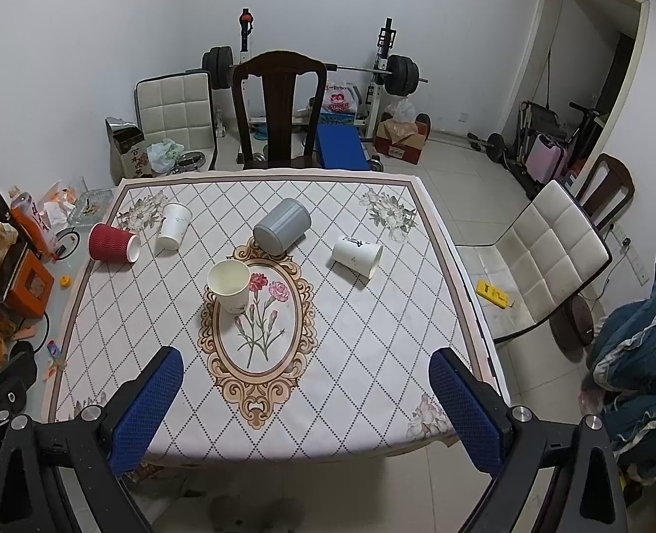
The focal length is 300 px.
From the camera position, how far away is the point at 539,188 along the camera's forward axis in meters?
2.225

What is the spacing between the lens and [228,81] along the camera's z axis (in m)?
1.691

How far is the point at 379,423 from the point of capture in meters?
0.442

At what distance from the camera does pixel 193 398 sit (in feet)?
1.391

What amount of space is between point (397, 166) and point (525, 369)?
1699 mm

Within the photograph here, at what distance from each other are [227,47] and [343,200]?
5.575 ft

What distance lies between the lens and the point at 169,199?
27.17 inches

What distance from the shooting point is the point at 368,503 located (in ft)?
2.829

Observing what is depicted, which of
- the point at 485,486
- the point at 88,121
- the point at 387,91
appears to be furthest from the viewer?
the point at 387,91

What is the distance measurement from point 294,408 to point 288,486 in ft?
2.417

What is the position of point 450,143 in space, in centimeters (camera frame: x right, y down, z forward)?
(126.5, -123.7, 265.6)

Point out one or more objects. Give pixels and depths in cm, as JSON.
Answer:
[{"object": "cream paper cup", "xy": [230, 285], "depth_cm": 48.2}, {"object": "white cup", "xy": [357, 256], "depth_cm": 58.0}, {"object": "grey cup", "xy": [282, 225], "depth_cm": 58.0}, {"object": "red ribbed cup", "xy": [112, 243], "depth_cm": 51.0}, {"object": "white padded chair", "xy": [544, 260], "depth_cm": 91.2}]

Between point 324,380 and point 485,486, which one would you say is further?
point 485,486

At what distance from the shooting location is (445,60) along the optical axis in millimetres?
2004

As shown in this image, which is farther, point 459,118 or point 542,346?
point 459,118

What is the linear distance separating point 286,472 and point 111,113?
1.656m

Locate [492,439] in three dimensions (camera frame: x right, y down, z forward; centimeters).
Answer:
(5.0, 5.1, 6.8)

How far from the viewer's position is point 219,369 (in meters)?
0.463
